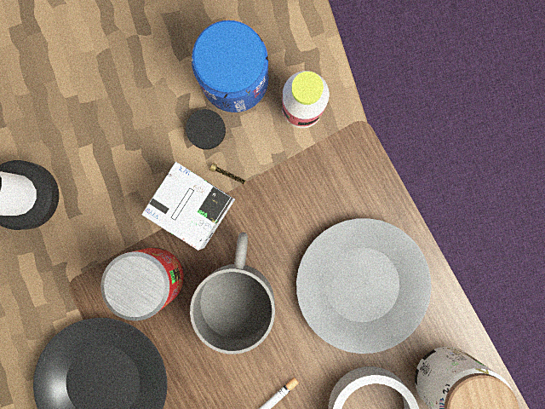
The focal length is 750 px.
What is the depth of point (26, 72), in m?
0.845
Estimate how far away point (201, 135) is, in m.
0.827
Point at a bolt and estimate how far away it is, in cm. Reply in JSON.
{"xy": [226, 173], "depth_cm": 83.5}
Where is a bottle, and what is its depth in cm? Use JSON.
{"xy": [304, 99], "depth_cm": 71.5}
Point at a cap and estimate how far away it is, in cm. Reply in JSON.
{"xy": [205, 129], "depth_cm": 82.7}
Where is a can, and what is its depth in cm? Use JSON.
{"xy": [141, 283], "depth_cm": 71.8}
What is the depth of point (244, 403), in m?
0.837
